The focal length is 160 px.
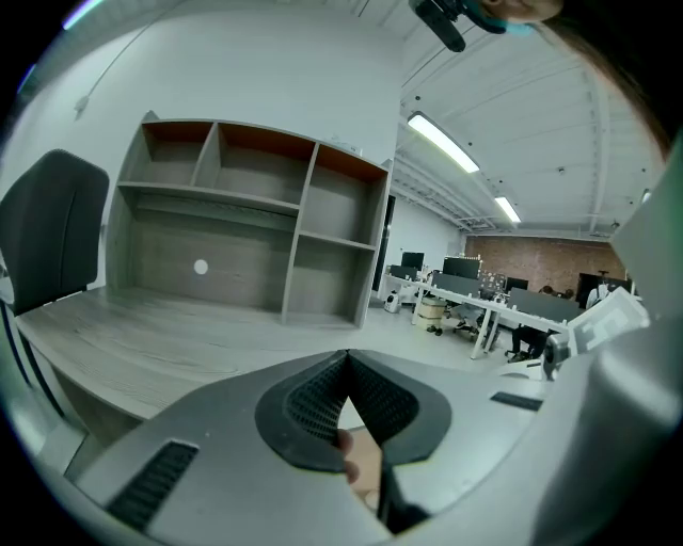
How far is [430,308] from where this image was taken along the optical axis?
2.460m

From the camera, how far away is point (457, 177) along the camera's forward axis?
2329 mm

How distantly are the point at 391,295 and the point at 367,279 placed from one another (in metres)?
2.911

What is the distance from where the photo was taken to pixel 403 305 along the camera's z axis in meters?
3.739

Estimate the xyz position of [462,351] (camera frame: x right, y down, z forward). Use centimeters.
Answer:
(166.7, 111.4, 179.5)

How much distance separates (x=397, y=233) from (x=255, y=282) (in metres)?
3.573

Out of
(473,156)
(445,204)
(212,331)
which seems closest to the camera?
(212,331)

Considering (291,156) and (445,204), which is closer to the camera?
(291,156)

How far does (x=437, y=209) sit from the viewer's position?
3.536m

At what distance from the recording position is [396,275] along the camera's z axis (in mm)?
3251

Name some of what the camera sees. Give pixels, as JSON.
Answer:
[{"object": "dark chair", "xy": [52, 235]}]

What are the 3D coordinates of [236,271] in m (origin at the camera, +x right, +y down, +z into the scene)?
(-0.356, 0.000, 0.484)

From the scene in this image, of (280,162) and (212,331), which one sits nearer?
(212,331)

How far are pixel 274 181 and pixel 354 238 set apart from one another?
1.157 ft

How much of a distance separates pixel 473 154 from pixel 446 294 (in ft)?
7.166

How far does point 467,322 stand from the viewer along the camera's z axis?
7.246ft

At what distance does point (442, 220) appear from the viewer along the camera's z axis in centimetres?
395.9

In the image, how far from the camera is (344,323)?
1.802 ft
